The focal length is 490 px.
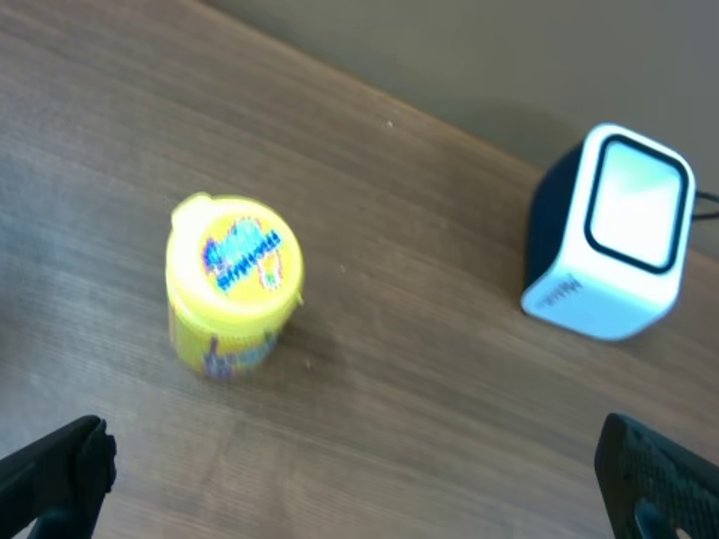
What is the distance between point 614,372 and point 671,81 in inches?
8.37

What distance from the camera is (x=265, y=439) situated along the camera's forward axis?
0.255 m

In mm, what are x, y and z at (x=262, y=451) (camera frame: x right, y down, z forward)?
(-51, 95, 252)

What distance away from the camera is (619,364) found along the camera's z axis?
35.2 centimetres

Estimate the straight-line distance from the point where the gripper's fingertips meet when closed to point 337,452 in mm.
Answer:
181

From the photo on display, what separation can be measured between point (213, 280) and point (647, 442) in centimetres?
14.6

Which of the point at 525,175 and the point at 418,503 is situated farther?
the point at 525,175

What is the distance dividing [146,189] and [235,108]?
3.67 inches

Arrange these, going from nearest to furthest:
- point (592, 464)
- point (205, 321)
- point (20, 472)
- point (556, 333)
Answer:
point (20, 472) → point (205, 321) → point (592, 464) → point (556, 333)

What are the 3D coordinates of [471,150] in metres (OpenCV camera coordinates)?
(0.092, -0.099, 0.404)

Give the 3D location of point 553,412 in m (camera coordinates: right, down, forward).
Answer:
(0.127, 0.094, 0.317)

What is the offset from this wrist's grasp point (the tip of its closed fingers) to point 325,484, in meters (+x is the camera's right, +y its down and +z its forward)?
(-0.016, 0.079, 0.159)

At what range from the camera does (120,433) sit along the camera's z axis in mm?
235

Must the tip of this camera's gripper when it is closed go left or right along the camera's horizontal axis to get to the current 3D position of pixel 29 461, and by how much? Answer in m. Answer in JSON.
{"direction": "left", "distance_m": 0.049}

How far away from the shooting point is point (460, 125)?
0.420 meters

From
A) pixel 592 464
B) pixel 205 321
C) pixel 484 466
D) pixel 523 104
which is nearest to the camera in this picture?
pixel 205 321

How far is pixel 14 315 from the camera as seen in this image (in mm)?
243

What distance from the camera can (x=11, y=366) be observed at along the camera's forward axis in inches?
9.18

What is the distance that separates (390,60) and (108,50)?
20.9 centimetres

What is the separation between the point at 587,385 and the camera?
13.21 inches

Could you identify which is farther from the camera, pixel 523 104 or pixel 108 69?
pixel 523 104

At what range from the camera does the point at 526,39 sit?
1.154 ft

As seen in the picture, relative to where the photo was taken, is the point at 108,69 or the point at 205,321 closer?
the point at 205,321

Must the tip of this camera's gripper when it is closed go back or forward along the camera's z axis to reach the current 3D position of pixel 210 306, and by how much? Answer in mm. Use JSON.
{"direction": "forward", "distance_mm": 86}

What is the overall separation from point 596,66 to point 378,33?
0.542 feet

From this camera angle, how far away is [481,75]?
0.384m

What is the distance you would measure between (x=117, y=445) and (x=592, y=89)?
15.48 inches
